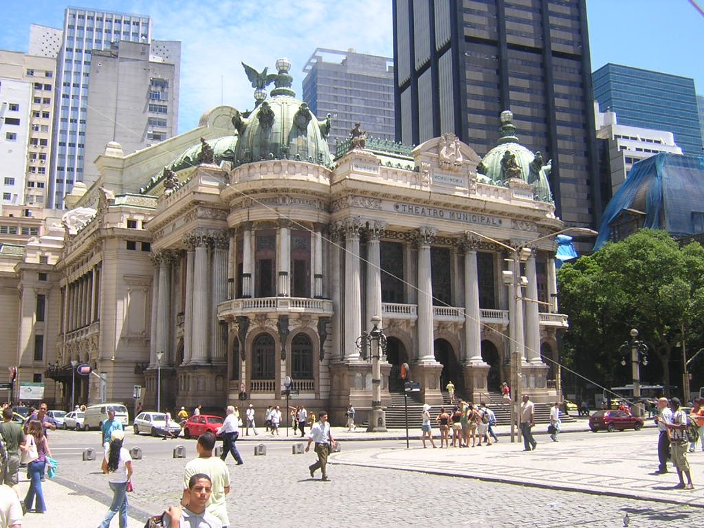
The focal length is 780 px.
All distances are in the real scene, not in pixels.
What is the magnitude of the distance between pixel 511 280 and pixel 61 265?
56.4 meters

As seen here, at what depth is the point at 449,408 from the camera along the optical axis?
48844mm

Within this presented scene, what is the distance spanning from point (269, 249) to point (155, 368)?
14.9 metres

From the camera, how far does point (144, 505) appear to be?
1606 cm

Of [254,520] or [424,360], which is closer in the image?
[254,520]

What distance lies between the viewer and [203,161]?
5456cm

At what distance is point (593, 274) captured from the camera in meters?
69.7

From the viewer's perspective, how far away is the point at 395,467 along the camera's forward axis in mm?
22641

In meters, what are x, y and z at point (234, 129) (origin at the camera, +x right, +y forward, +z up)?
(-11.39, 75.62, 13.06)

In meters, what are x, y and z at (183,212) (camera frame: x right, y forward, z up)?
(-11.90, 55.12, 3.68)

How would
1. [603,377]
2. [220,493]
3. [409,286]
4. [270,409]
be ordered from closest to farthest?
[220,493] < [270,409] < [409,286] < [603,377]

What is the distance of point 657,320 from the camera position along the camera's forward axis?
63.7m

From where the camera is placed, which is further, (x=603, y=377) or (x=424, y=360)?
(x=603, y=377)

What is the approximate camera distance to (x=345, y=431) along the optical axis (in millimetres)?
43625

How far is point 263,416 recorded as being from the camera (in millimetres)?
47312

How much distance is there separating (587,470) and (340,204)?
106 ft

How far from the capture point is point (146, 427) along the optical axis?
145 feet

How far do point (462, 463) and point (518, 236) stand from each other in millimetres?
35230

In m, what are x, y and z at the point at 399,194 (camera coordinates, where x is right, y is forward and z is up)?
(3.08, 50.97, 4.52)

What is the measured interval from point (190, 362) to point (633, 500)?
132ft

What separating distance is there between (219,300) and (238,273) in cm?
317

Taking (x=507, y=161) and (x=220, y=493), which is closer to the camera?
(x=220, y=493)

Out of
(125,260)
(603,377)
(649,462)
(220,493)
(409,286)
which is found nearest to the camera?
(220,493)
